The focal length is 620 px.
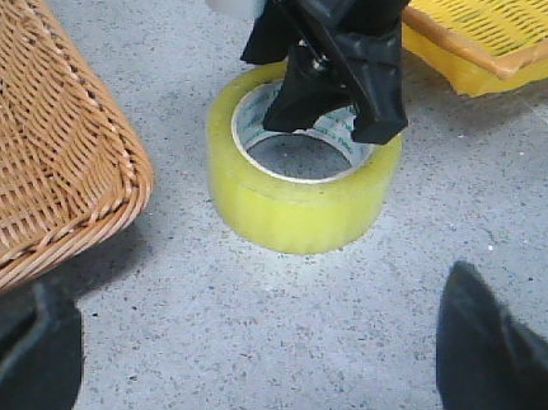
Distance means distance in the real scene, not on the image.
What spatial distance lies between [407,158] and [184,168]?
0.143m

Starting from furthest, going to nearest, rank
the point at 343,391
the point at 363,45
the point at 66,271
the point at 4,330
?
1. the point at 66,271
2. the point at 343,391
3. the point at 363,45
4. the point at 4,330

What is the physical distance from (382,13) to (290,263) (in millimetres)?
145

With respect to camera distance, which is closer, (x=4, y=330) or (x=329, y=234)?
(x=4, y=330)

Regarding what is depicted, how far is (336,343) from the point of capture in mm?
324

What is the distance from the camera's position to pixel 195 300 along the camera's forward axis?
1.095 ft

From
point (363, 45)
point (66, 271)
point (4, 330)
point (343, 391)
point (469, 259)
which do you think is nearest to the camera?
point (4, 330)

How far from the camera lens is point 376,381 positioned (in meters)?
0.313

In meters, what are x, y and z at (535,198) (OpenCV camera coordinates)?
(0.162, -0.004, 0.387)

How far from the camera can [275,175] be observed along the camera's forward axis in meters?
0.326

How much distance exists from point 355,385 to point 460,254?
10.3 centimetres

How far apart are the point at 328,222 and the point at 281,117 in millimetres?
65

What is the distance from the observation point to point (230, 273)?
13.57 inches

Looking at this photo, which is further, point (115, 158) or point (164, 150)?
point (164, 150)

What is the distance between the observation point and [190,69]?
1.446ft

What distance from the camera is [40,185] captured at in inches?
14.02

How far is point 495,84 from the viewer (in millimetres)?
381

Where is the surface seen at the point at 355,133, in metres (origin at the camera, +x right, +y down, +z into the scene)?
(0.038, -0.033, 0.290)

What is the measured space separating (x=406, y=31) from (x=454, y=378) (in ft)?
1.072

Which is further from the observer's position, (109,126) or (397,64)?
(109,126)

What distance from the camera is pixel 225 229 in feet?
1.188

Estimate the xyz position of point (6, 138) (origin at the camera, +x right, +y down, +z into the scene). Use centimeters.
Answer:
(-15.8, -3.9, 37.1)

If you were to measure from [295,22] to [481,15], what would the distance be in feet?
0.767
